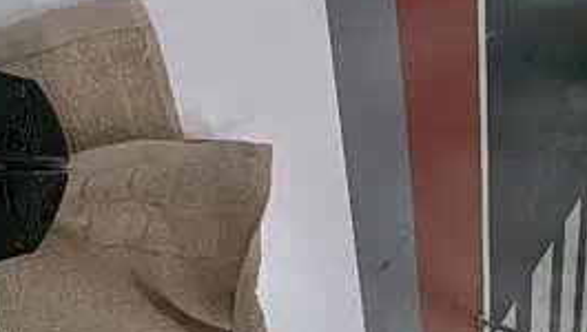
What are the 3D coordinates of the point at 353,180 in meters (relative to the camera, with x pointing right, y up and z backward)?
(0.227, -0.056, -1.930)

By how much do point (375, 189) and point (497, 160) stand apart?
149.1 cm

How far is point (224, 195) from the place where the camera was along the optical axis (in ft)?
0.968

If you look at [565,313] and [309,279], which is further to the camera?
[565,313]

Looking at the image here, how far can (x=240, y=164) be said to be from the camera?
11.86 inches

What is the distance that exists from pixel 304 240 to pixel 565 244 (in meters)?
5.337

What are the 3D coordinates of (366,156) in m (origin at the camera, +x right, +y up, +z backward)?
(0.286, 0.040, -1.985)

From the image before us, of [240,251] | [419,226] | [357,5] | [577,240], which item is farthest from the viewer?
[577,240]

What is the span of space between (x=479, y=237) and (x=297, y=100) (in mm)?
3049

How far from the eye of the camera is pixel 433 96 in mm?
2397

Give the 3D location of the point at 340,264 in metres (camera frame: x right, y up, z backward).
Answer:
(0.040, -0.089, -0.440)

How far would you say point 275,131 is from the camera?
35.3 cm

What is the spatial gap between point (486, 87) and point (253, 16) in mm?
2842

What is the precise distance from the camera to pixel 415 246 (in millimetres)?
2447

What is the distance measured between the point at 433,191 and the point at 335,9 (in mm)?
1198

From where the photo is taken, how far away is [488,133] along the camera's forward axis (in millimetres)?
3034

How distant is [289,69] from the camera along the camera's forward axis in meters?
0.355

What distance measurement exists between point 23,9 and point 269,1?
0.169 metres

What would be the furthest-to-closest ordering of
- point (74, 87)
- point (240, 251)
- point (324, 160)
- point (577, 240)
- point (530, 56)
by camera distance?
point (577, 240)
point (530, 56)
point (324, 160)
point (240, 251)
point (74, 87)

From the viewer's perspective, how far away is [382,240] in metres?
2.182

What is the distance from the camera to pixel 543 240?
172.76 inches

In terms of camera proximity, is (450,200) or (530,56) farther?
(530,56)

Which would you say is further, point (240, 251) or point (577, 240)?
point (577, 240)
